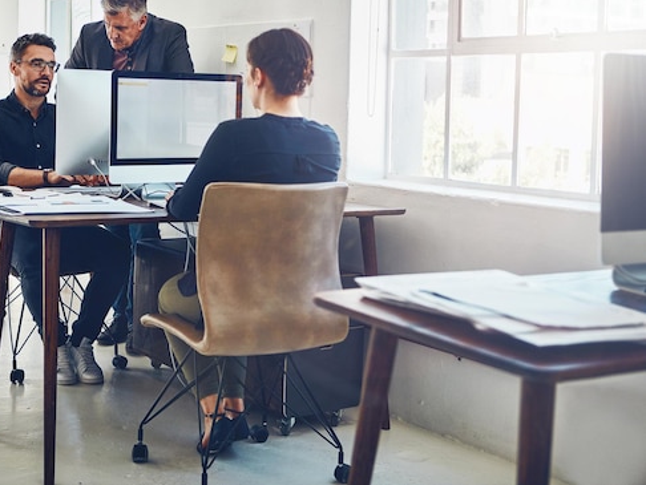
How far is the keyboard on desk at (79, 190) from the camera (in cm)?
363.7
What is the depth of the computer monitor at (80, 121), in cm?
353.9
